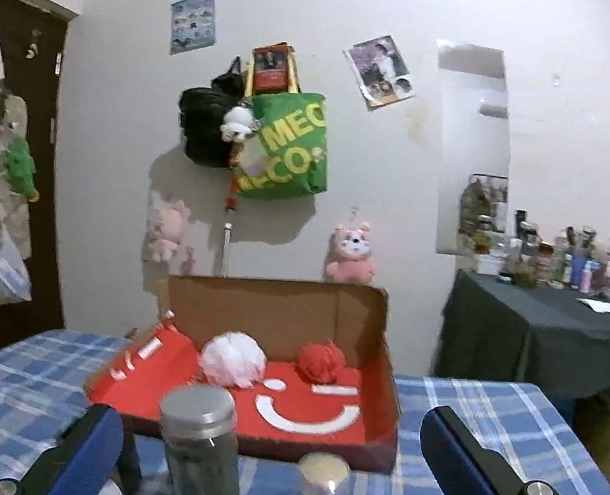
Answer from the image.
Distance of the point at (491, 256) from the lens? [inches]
53.0 in

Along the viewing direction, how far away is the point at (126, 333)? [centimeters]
165.0 cm

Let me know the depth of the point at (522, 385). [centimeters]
52.1 cm

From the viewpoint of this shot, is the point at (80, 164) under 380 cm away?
Yes

